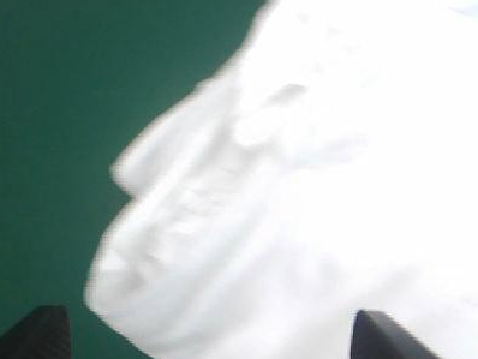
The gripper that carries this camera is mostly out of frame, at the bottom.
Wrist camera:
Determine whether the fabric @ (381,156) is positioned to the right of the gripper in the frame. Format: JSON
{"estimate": true}
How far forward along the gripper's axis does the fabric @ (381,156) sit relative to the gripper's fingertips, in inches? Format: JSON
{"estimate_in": 5.2}
